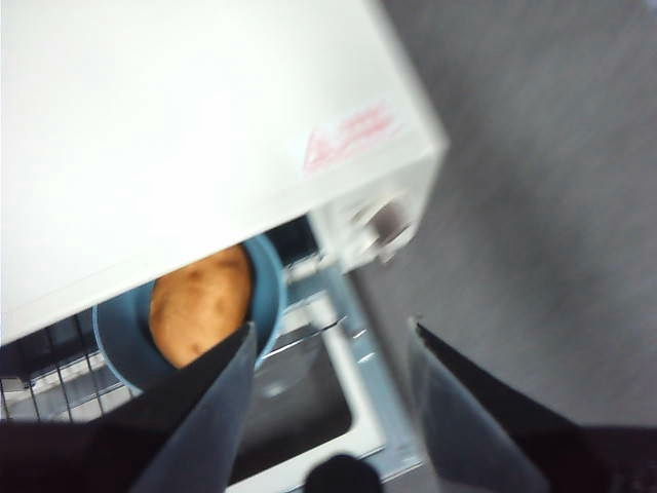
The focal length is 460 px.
Prompt: How much farther forward along the tool axis is the orange-brown potato at [200, 302] than the fingertips, in inches? No need to be exact.
Response: 5

Prompt: Give the along-axis distance from the fingertip plane to the bowl at [269, 277]. Measure in inches. No need to be exact.
Response: 6

Prompt: Is the bowl at [269, 277] left or right of the robot hand?
Response: left

Prompt: The orange-brown potato at [200, 302], left or right of the fingertips, and how much, in inches? No need to be exact. Positive means left.
Response: +3

